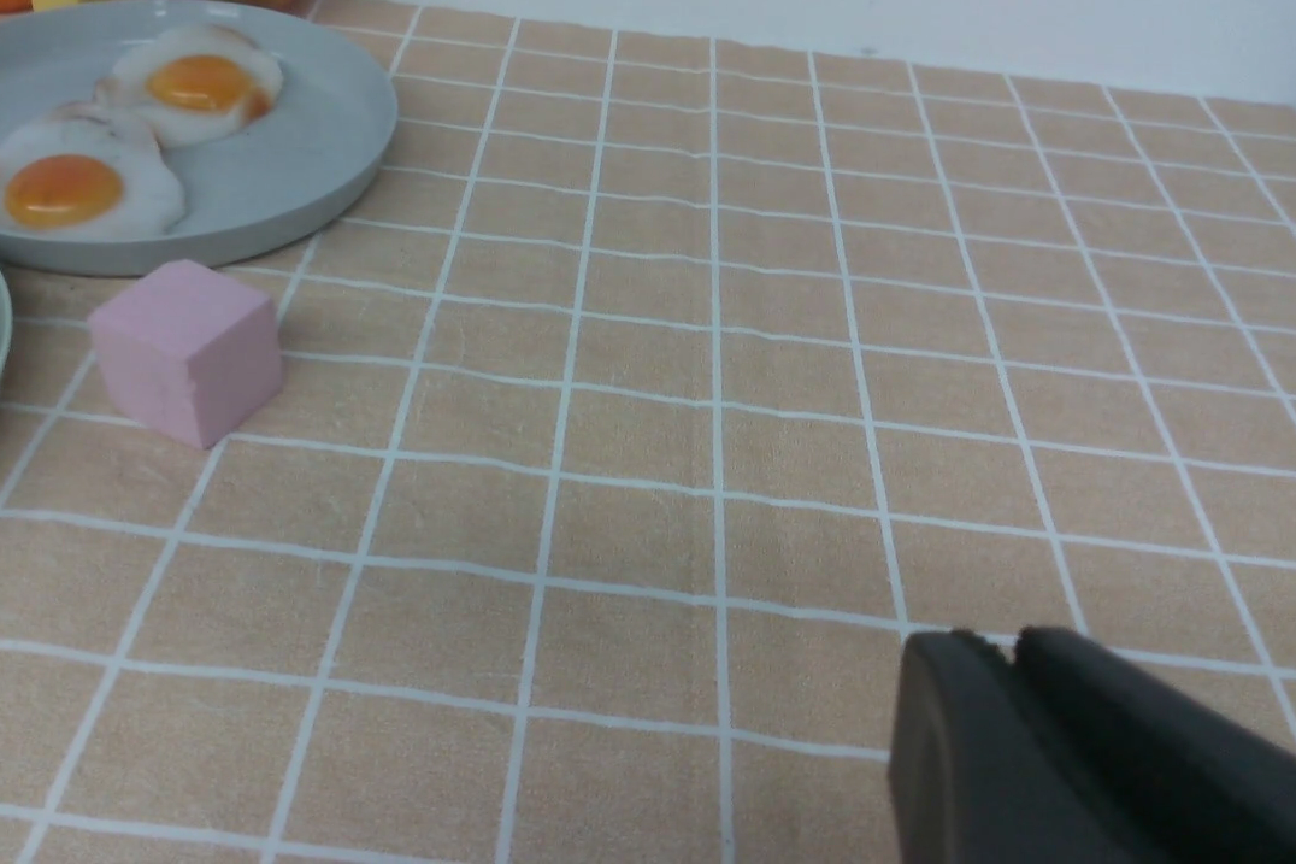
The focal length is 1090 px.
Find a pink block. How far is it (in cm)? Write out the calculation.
Position in the image: (184, 331)
Endpoints: (115, 403), (271, 299)
Size in pixels = sqrt((271 - 115)^2 + (403 - 299)^2) = 187 px
Actual size ≈ 5.5 cm
Depth = focal length * actual size / size in pixels = 1090 * 5.5 / 187 = 32.1 cm
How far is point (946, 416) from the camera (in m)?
0.347
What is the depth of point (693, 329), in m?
0.370
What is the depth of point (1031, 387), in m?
0.362
